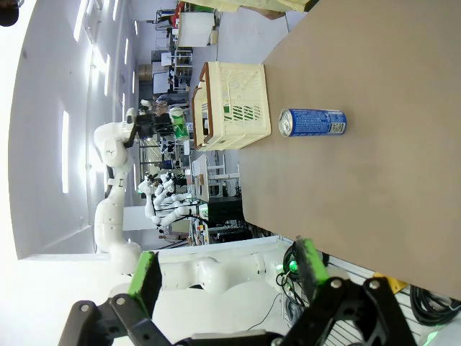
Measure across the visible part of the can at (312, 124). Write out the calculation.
True size ≈ 4.9 cm
Opposite edges: (312, 109), (312, 135)
Size in pixels = 135 − 109 = 26 px
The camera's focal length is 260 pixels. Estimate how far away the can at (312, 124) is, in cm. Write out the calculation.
Distance from the camera = focal length × true size / size in pixels = 260 × 4.9 / 26 = 49.0 cm
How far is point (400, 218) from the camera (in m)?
0.364
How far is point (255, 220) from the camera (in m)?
1.034
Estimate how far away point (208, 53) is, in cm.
498.8
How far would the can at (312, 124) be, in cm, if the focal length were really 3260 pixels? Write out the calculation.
Distance from the camera = focal length × true size / size in pixels = 3260 × 4.9 / 26 = 614.4 cm
